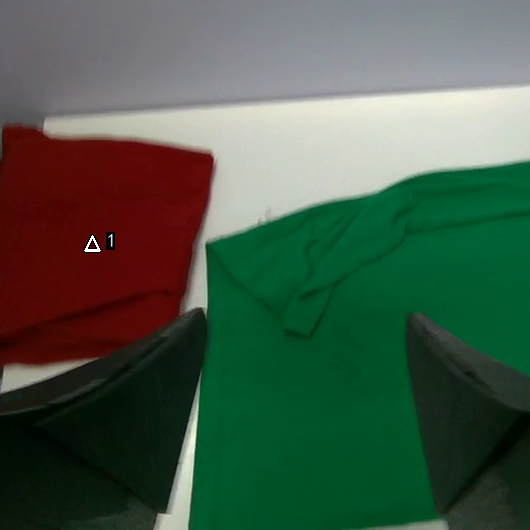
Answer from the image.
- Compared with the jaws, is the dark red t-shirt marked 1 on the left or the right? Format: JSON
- {"estimate": "left"}
